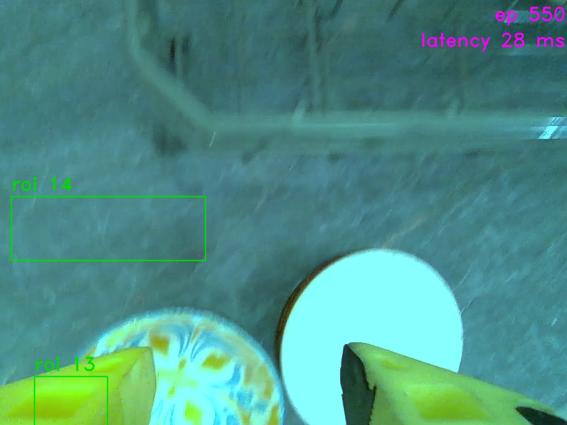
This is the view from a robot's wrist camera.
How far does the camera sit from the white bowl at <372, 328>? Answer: around 9.6 in
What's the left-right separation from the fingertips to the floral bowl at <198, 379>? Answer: left 1.2 in
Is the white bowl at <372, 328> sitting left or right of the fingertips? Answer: right
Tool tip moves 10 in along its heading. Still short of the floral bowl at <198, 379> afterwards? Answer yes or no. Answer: no
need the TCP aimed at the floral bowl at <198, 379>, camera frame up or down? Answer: down
